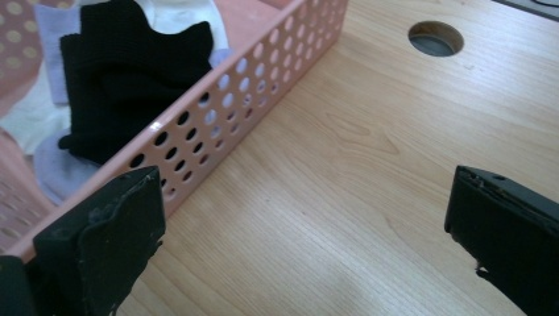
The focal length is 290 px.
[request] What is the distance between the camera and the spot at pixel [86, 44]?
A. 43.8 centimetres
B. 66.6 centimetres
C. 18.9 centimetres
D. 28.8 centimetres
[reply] C.
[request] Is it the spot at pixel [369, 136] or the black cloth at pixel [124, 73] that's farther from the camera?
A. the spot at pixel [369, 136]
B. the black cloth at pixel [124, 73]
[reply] A.
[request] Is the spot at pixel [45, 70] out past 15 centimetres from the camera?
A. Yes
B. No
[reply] A.
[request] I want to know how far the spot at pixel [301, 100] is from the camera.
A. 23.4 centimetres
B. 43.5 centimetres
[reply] A.
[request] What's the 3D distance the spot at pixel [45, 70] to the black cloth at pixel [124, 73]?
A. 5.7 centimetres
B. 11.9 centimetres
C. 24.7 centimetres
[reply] B.
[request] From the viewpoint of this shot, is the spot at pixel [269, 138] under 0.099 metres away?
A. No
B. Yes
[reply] A.
